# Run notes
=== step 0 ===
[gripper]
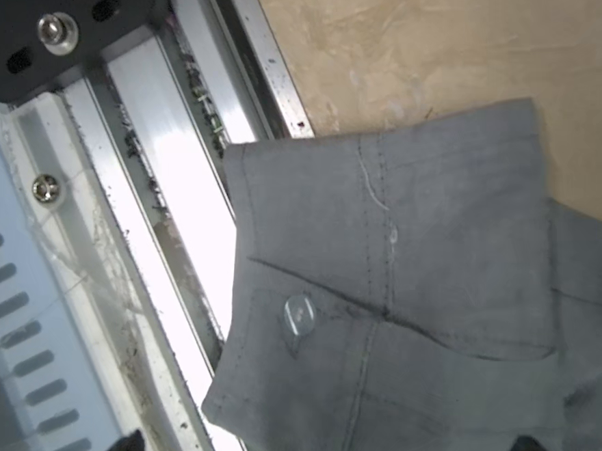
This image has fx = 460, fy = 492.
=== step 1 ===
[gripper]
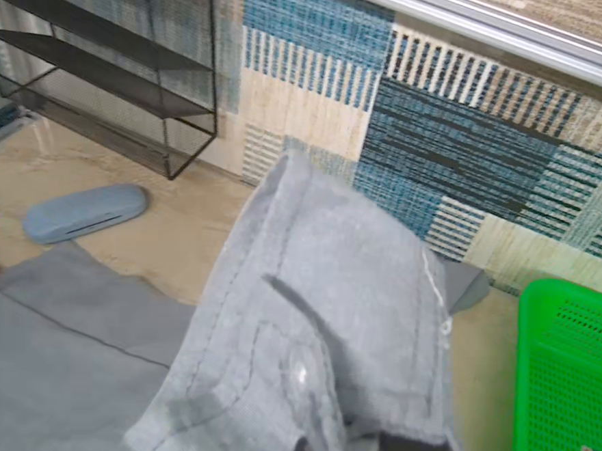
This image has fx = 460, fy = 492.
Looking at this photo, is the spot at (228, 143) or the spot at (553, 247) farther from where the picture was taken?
the spot at (228, 143)
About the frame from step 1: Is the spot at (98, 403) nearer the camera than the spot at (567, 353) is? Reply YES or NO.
YES
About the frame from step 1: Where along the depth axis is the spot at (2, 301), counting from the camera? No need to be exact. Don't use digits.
fifty-nine centimetres
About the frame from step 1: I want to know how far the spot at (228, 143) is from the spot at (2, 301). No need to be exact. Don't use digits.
forty centimetres
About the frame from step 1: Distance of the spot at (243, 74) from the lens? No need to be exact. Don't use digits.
seventy-two centimetres
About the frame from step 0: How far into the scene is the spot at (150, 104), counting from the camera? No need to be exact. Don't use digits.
sixteen centimetres
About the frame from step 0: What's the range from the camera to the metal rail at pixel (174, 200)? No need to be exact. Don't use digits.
sixteen centimetres
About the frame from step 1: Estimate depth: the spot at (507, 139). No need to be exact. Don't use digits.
sixty-one centimetres
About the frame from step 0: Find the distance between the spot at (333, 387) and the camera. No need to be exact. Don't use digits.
sixteen centimetres
